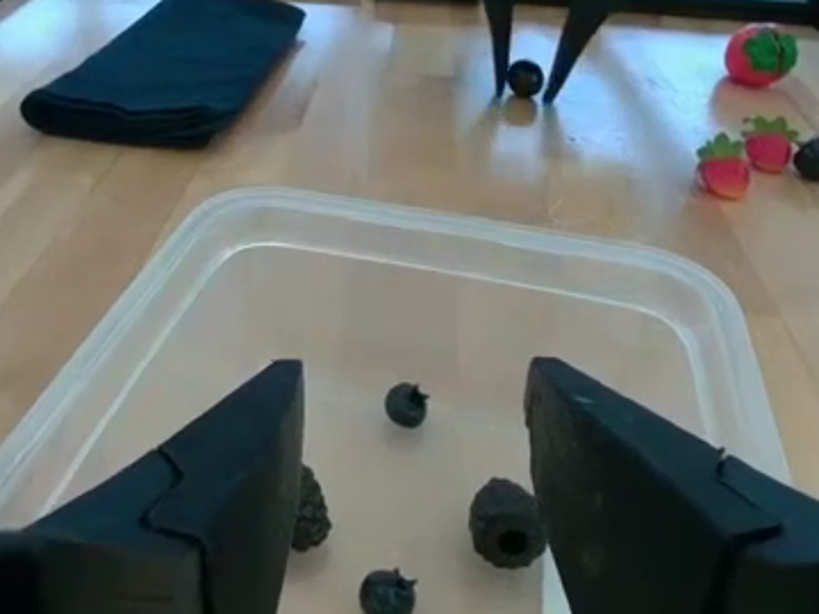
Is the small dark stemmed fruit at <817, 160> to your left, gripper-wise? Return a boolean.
false
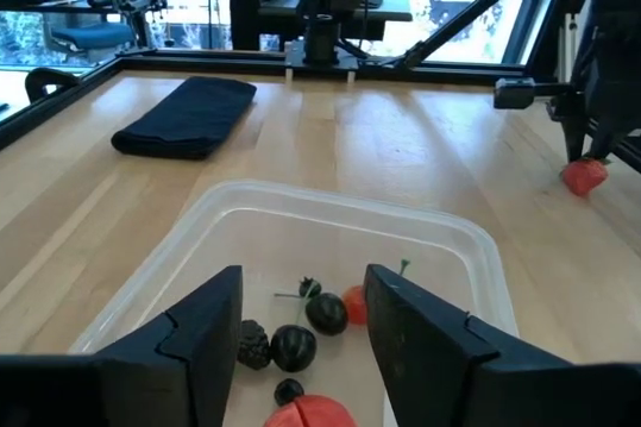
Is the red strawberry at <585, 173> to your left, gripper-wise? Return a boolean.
false
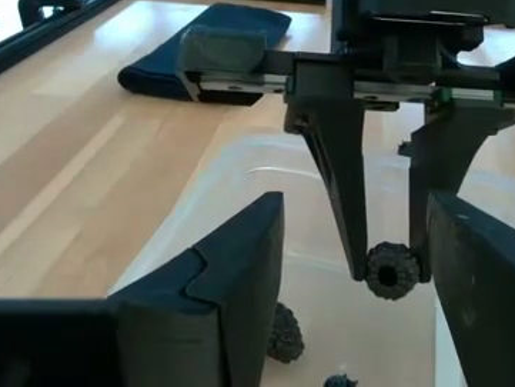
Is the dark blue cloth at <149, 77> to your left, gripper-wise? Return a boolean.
true
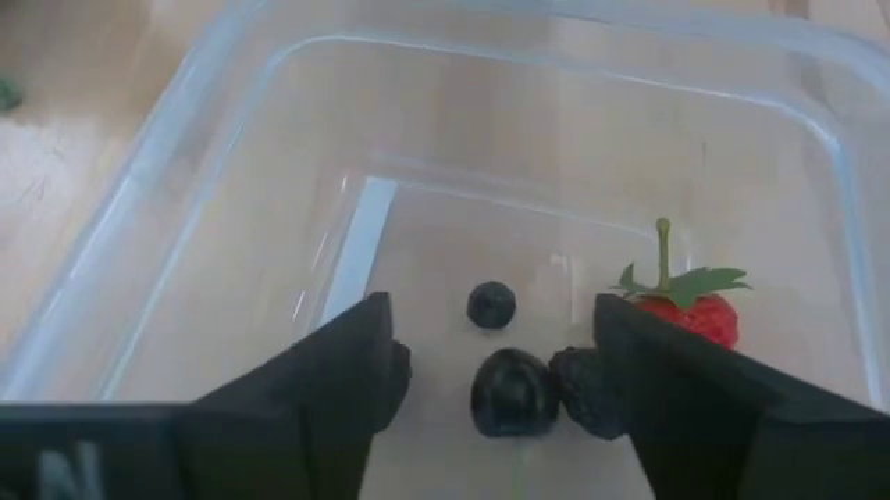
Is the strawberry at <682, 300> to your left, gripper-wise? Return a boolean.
false
